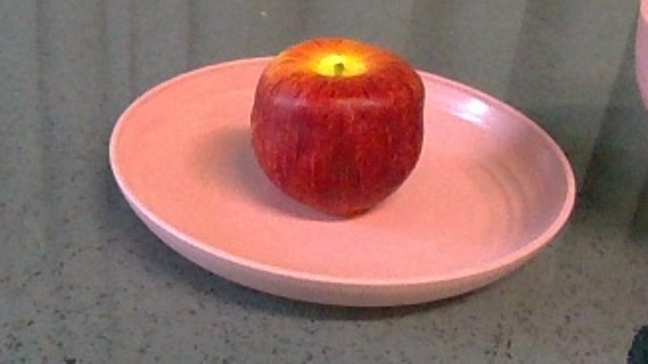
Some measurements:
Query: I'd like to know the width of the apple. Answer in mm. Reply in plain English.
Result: About 69 mm.
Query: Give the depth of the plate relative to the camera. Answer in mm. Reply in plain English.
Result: Roughly 340 mm from the viewpoint.
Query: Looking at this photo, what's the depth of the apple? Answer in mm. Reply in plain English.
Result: Roughly 303 mm from the viewpoint.
